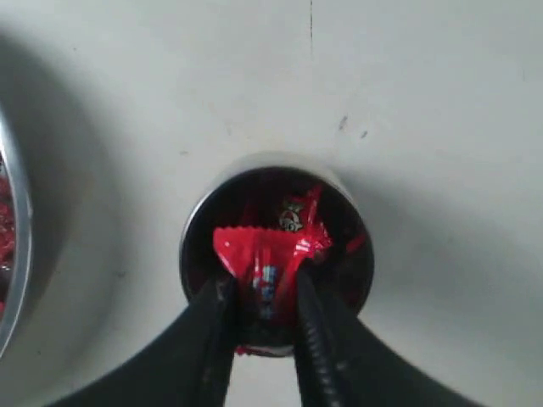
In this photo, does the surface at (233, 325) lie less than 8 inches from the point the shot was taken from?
yes
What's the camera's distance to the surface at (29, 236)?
7.1 inches
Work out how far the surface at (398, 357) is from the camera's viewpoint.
3.0 inches
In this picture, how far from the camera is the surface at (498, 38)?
7.9 inches
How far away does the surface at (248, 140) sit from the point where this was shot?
8.3 inches
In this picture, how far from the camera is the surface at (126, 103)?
8.3 inches
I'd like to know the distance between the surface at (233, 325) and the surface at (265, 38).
5.8 inches
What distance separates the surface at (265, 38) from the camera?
8.1 inches
